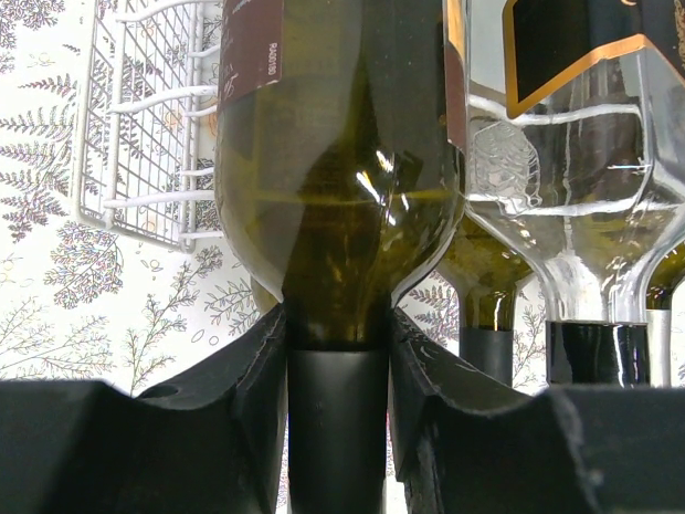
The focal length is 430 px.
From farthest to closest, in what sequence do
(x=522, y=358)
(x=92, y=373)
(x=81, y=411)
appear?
(x=522, y=358)
(x=92, y=373)
(x=81, y=411)

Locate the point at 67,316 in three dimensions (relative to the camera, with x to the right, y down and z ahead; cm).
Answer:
(-18.7, 4.1, 29.1)

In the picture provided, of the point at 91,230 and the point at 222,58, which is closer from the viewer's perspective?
the point at 222,58

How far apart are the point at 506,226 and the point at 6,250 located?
12.67 inches

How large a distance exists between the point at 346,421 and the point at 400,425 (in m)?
0.015

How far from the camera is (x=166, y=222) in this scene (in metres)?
0.302

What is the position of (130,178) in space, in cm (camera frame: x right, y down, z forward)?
(-14.9, -5.6, 30.3)

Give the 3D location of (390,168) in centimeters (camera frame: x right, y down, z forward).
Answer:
(1.2, -2.2, 10.9)

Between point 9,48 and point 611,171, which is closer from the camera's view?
point 611,171

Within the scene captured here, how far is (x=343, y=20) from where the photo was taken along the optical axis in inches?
4.10

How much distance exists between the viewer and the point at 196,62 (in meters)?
0.314

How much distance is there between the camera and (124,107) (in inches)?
7.10

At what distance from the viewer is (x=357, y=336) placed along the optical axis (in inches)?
4.65

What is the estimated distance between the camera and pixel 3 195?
29.5 centimetres

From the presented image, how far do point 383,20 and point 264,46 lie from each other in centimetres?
3.1

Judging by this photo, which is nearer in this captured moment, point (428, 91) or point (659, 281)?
point (428, 91)

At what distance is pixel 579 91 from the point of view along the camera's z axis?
11.4cm

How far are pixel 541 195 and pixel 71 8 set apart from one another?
35.5 cm

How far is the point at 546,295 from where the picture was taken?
141mm

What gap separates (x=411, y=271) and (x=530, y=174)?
47 millimetres

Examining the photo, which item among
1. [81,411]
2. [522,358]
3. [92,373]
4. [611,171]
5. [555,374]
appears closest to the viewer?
[81,411]

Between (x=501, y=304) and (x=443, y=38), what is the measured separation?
5.95 inches

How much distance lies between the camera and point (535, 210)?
127 mm
